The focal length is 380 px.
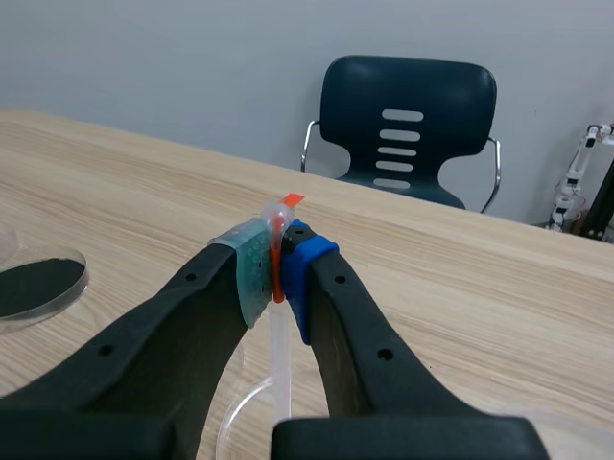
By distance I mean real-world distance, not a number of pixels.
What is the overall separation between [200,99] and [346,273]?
1.036 meters

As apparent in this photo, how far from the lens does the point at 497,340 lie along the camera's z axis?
27.0cm

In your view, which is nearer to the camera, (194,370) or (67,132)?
(194,370)

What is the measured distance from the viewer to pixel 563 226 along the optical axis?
1.368 meters

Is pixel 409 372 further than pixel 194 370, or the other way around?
pixel 194 370

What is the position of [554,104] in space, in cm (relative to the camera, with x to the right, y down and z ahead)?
(72.5, -37.1, 111.6)

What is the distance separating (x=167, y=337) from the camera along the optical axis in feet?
0.234

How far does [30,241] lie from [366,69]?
812mm

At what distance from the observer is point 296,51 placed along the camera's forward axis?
96.9cm

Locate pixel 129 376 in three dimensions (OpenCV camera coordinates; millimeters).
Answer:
(-30, 24, 61)

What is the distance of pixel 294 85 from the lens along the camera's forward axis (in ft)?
3.329

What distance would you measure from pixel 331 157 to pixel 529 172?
0.677 metres

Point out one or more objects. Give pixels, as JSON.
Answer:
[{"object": "pipette", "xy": [279, 368]}]

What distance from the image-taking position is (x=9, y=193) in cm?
42.6

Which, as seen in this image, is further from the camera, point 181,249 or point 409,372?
point 181,249

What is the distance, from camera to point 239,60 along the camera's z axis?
0.969 meters

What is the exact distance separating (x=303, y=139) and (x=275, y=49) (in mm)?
251

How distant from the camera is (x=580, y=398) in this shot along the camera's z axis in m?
0.233
